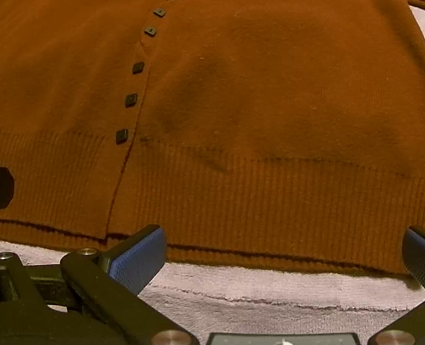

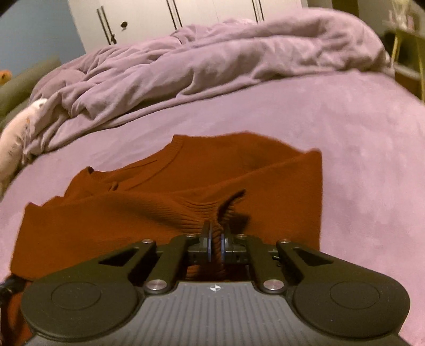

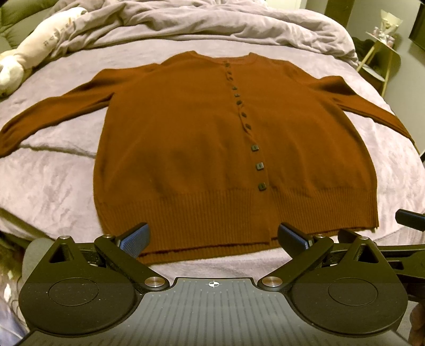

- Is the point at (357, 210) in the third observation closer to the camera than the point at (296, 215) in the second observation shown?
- nope
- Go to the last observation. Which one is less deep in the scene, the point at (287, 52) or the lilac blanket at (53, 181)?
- the lilac blanket at (53, 181)
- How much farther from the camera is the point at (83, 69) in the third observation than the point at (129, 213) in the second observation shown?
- 11.2 inches
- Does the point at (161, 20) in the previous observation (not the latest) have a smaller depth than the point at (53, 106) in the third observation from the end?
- nope
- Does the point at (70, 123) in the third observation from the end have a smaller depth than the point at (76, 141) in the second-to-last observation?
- yep
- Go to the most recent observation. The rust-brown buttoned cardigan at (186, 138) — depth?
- 11.0 inches
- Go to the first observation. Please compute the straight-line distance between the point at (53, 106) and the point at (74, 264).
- 8.7 inches
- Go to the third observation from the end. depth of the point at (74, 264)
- 3.4 inches
